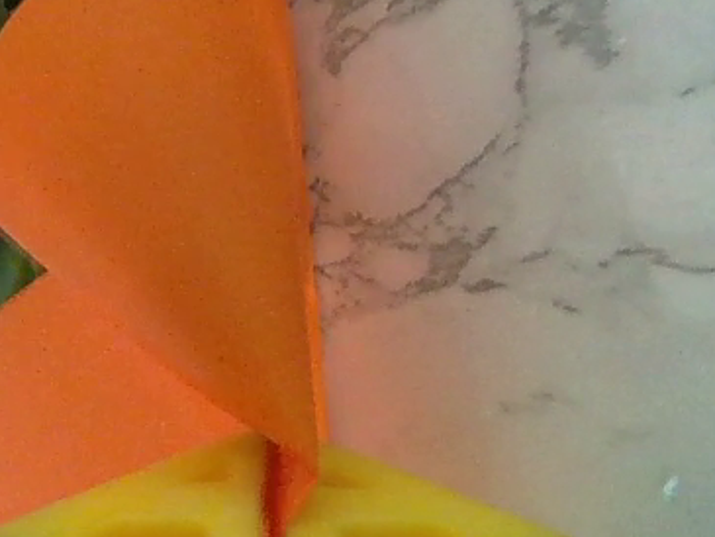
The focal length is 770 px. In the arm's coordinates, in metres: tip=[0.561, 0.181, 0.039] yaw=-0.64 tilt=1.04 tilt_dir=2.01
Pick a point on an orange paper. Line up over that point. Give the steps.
Orange paper: pixel (124, 132)
Going straight down, the gripper lands at: (395, 443)
Gap right in the image ≈ -0.018 m
Gap up in the image ≈ 0.041 m
Image right, in the arm's axes = (cos(yaw), sin(yaw)) = (cos(-0.64), sin(-0.64)) = (0.802, -0.597)
Image up, in the arm's axes = (-sin(yaw), cos(yaw)) = (0.597, 0.802)
Move = gap right × image right + gap up × image up = -0.018 × (0.802, -0.597) + 0.041 × (0.597, 0.802) = (0.010, 0.044) m
New position = tip + move = (0.561, 0.181) + (0.010, 0.044) = (0.571, 0.225) m
Length of the move = √(0.010² + 0.044²) = 0.045 m
Lined up before the move (within 0.02 m)? 0.045 ≥ 0.02, so no
